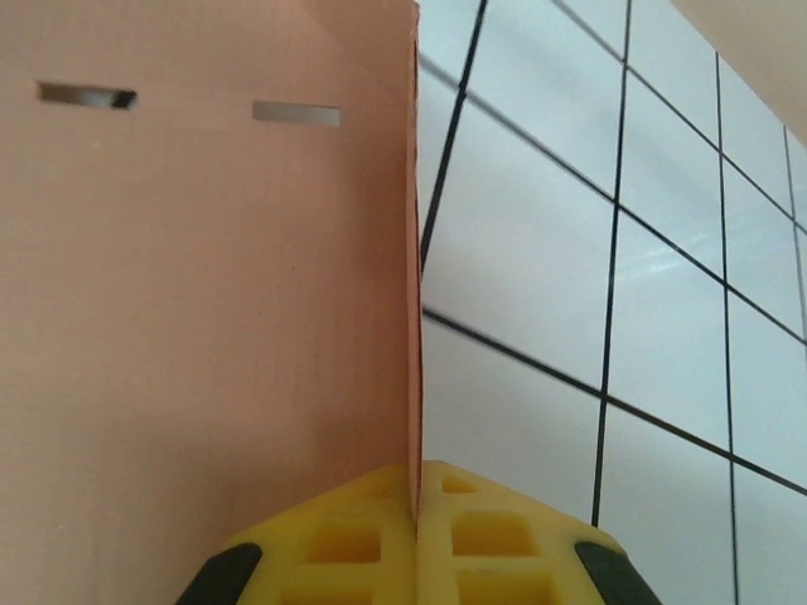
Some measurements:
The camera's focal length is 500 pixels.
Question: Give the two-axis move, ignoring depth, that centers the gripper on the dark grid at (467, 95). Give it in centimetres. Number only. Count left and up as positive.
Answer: [-2.4, 5.9]

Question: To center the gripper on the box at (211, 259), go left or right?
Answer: left

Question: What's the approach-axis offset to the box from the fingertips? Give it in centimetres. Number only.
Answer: 4.1

